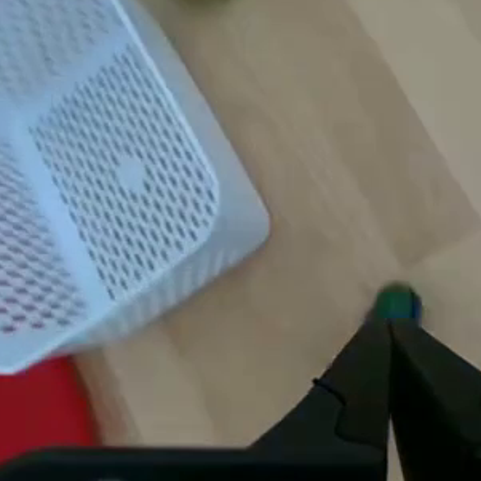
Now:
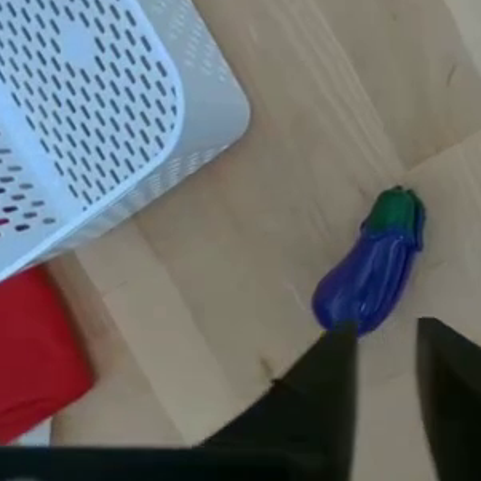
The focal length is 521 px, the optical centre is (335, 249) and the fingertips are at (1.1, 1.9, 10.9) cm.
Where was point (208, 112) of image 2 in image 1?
[236, 214]
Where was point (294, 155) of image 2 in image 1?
[306, 259]
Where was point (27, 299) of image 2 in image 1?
[56, 388]
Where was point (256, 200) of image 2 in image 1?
[271, 299]
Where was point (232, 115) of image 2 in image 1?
[255, 223]
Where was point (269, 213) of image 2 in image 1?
[282, 310]
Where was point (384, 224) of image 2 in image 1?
[386, 310]
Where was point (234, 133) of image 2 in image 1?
[255, 238]
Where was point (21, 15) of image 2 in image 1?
[89, 152]
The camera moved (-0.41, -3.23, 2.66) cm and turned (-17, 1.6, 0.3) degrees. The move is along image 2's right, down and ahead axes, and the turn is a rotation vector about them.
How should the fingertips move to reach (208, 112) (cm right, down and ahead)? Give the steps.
Match in image 1: (236, 214)
Lens distortion: small
With the camera's turn undone = (236, 214) rotated by (17, -1.6, -0.3) degrees = (213, 51)
Disparity in y = 51 - 112 = -61 px
Pixels from centre = 51 - 249 = -198 px
Depth = (focal length * move down - pixels from centre * move ahead) / disparity = (521 * (-3.23) - (-198) * 2.66) / (-61) = (-1682.83 - (-526.68)) / (-61) = -1156.15 / (-61) = 19.0 cm
Right of the camera = (x - centre x) * depth / focal length = (208 - 335) * 19.0 / 521 = -4.6 cm
Down from the camera = (y - centre y) * depth / focal length = (112 - 249) * 19.0 / 521 = -5.0 cm
From the fingertips = (right, down, depth) - fingertips = (-4.6, -5.0, 19.0) - (1.1, 1.9, 10.9) = (-5.7, -6.9, 8.1) cm
Would closing now pinch that exact spot? no
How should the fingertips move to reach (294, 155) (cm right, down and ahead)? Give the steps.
Match in image 1: (306, 259)
Lens distortion: small
With the camera's turn undone = (306, 259) rotated by (17, -1.6, -0.3) degrees = (289, 101)
Disparity in y = 101 - 155 = -54 px
Pixels from centre = 101 - 249 = -148 px
Depth = (focal length * move down - pixels from centre * move ahead) / disparity = (521 * (-3.23) - (-148) * 2.66) / (-54) = (-1682.83 - (-393.68)) / (-54) = -1289.15 / (-54) = 23.9 cm
Right of the camera = (x - centre x) * depth / focal length = (294 - 335) * 23.9 / 521 = -1.9 cm
Down from the camera = (y - centre y) * depth / focal length = (155 - 249) * 23.9 / 521 = -4.3 cm
From the fingertips = (right, down, depth) - fingertips = (-1.9, -4.3, 23.9) - (1.1, 1.9, 10.9) = (-3.0, -6.2, 13.0) cm
Would closing now pinch that exact spot? no
